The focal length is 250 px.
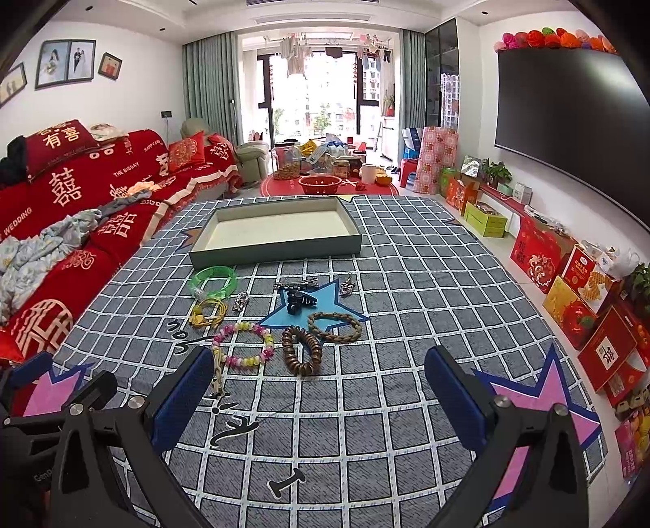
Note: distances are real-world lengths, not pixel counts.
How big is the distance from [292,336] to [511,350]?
274 mm

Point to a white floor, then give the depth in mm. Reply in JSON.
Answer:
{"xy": [526, 282], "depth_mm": 1183}

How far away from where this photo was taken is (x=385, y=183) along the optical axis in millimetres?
1160

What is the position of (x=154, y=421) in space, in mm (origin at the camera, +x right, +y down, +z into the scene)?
(-50, 44, 55)

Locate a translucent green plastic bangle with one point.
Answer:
(214, 279)

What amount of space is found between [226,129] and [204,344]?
3560 mm

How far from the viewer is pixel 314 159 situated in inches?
53.20

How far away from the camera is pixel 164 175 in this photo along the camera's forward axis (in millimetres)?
1831

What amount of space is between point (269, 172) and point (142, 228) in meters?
2.07

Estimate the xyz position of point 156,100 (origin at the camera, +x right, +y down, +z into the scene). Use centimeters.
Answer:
(-189.0, -207.3, 190.0)

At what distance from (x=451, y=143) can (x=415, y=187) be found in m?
0.68

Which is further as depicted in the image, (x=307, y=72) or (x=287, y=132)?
(x=287, y=132)

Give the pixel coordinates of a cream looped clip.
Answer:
(219, 371)

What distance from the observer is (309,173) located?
4.466 feet

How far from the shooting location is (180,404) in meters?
0.07

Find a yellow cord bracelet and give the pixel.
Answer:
(208,313)

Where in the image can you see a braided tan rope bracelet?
(335,327)

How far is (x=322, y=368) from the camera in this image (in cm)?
24.1

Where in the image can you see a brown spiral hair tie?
(302,350)

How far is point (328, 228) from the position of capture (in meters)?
0.49

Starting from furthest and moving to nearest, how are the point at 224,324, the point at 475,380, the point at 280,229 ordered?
the point at 280,229, the point at 224,324, the point at 475,380

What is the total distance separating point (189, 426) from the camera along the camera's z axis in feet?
0.59

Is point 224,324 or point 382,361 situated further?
point 224,324
